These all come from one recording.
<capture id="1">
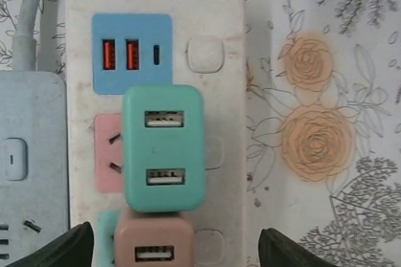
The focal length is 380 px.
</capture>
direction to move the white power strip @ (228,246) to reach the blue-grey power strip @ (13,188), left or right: left
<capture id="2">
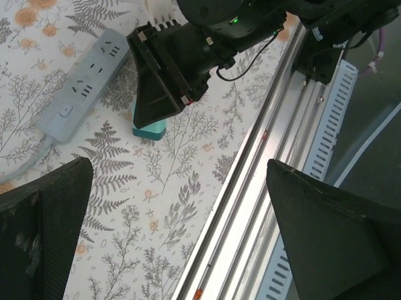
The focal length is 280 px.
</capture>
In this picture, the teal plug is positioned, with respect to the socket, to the right.
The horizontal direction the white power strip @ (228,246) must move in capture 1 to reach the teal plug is left.
